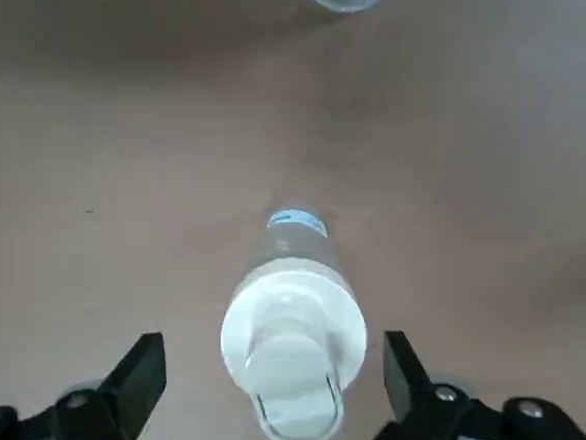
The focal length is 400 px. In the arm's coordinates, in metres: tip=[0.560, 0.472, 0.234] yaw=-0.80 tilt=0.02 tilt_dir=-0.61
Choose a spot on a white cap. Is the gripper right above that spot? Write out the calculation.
White cap: at (293, 335)
Spot straight below the gripper: (277, 337)
Offset right in the picture: about 0.006 m
Offset up in the picture: about 0.016 m
Picture right, in the arm's axes = (cos(yaw), sin(yaw)) = (cos(-0.80), sin(-0.80)) = (0.697, -0.717)
Picture up, in the arm's axes = (-sin(yaw), cos(yaw)) = (0.717, 0.697)
Move = offset right * picture right + offset up * picture up = 0.006 * (0.697, -0.717) + 0.016 * (0.717, 0.697) = (0.016, 0.007) m
New position = tip + move = (0.560, 0.472) + (0.016, 0.007) = (0.576, 0.479) m
Distance to move = sqrt(0.016^2 + 0.007^2) = 0.017 m
Lined up (within 0.02 m)? 0.017 < 0.02, so yes
